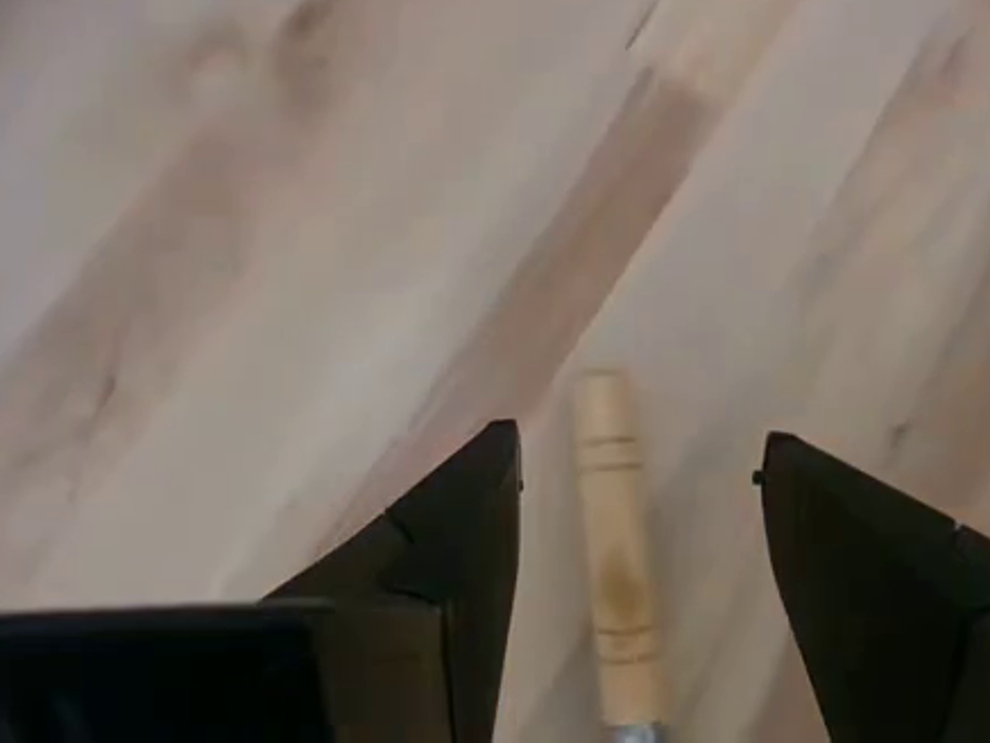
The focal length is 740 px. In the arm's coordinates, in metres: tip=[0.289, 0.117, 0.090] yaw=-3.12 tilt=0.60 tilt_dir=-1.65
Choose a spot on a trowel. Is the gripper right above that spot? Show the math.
Trowel: at (617, 551)
Where the gripper would land: (610, 495)
Error right in the picture ≈ 0.002 m
Error up in the picture ≈ -0.015 m
Picture right, in the arm's axes = (cos(yaw), sin(yaw)) = (cos(-3.12), sin(-3.12)) = (-1.000, -0.022)
Picture up, in the arm's axes = (-sin(yaw), cos(yaw)) = (0.022, -1.000)
Move = error right × picture right + error up × picture up = 0.002 × (-1.000, -0.022) + (-0.015) × (0.022, -1.000) = (-0.002, 0.015) m
New position = tip + move = (0.289, 0.117) + (-0.002, 0.015) = (0.287, 0.132) m
Distance to move = √((-0.002)² + 0.015²) = 0.015 m
Lined up (within 0.02 m)? 0.015 < 0.02, so yes
